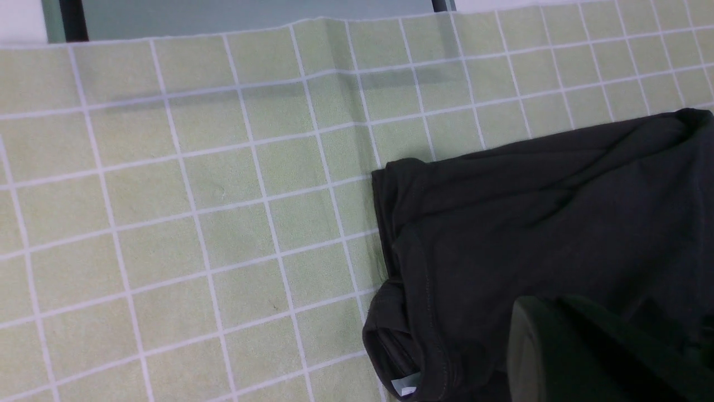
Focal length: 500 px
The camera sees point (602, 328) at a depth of 9.8 centimetres.
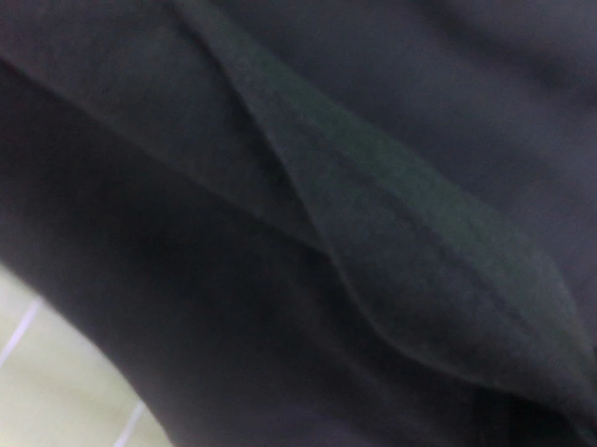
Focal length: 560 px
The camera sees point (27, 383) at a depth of 19.5 centimetres.
